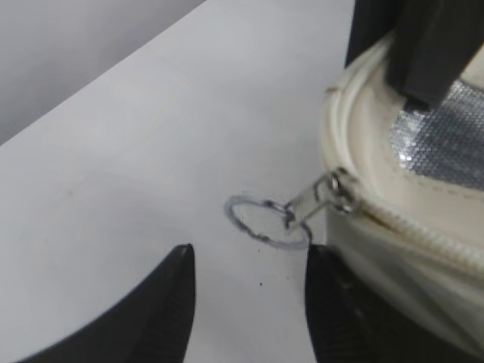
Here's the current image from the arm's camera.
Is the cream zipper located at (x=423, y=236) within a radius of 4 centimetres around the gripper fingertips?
nope
